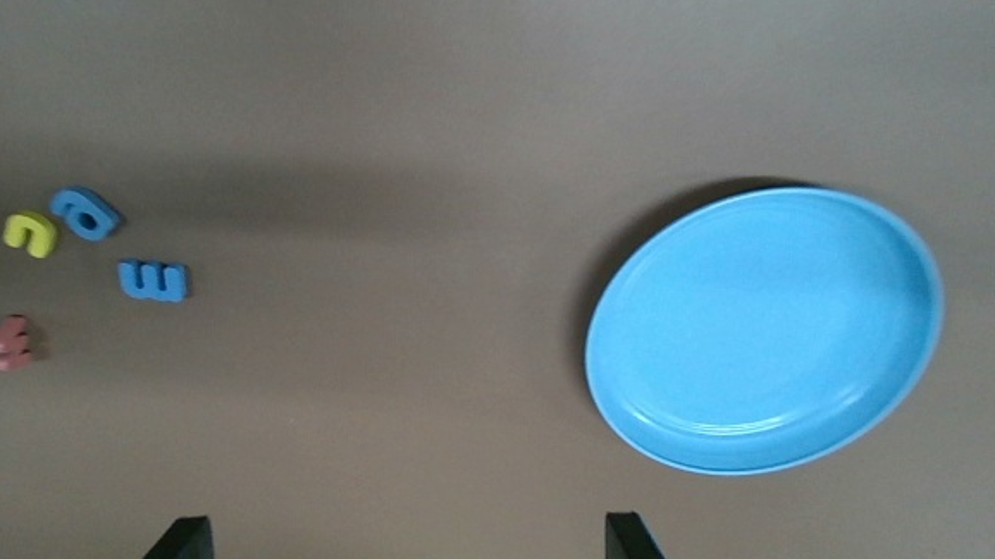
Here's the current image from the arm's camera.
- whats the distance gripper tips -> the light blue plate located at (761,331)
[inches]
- Approximately 12.2 in
